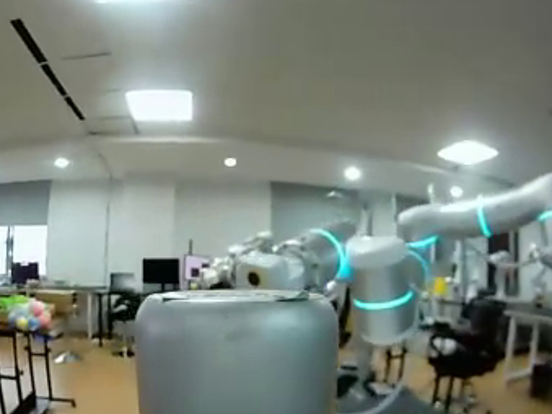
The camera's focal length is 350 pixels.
Tell me the distance between point (175, 162) and the probe seen at (236, 362).
A: 2.87 metres
B: 4.66 metres
C: 1.77 metres
Answer: B
depth check: the probe seen at (236, 362) beyond point (228, 186)?
A: Yes
B: No
Answer: B
how far past point (456, 362) is point (181, 57), depth-wise
A: 0.46 metres
B: 0.32 metres
Answer: B
Along the viewing direction, how far away is point (175, 162)?
A: 8.68 metres
B: 4.49 metres
Answer: B
How far away from the viewer does point (38, 251) sit?
A: 9.23 metres
B: 2.73 metres
C: 4.10 metres
D: 6.15 metres
Answer: C
